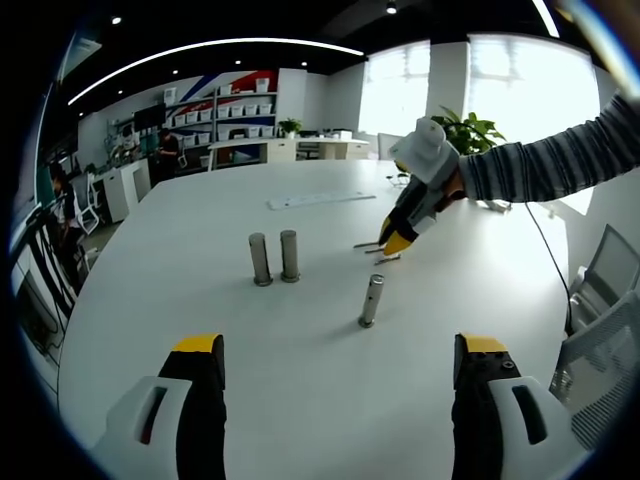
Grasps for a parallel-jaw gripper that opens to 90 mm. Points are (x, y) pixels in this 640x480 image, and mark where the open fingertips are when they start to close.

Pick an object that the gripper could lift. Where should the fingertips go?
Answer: [[243, 261], [276, 256]]

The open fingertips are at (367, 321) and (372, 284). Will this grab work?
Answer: Yes

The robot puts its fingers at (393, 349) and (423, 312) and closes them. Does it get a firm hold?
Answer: No

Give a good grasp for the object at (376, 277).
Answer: [[360, 293], [383, 310]]

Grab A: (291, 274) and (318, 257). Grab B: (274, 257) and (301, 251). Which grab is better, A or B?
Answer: B

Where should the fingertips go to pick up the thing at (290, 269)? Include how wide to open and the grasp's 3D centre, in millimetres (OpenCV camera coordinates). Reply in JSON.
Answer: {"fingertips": [[273, 259], [304, 252]], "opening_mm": 41, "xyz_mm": [-54, 14, 255]}

